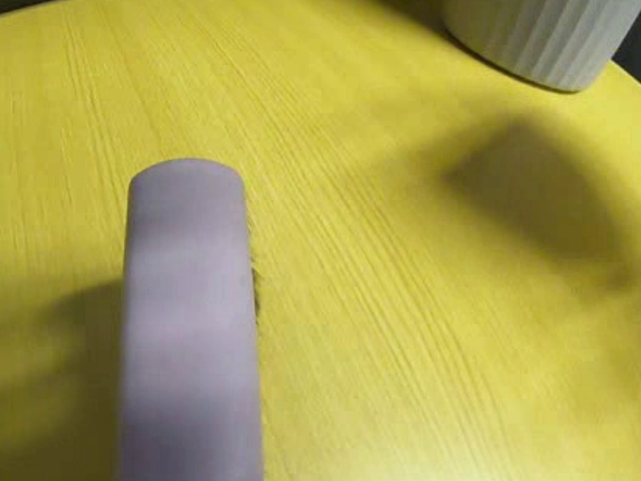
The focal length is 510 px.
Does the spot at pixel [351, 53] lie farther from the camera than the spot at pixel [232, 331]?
yes
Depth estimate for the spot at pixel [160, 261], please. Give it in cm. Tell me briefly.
Looks like 12.0cm.
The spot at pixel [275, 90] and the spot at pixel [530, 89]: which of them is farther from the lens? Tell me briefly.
The spot at pixel [530, 89] is the more distant one.
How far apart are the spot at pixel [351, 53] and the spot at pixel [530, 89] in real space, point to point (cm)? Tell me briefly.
The distance is about 15.3cm.
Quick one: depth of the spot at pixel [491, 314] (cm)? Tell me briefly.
Depth: 23.5cm.
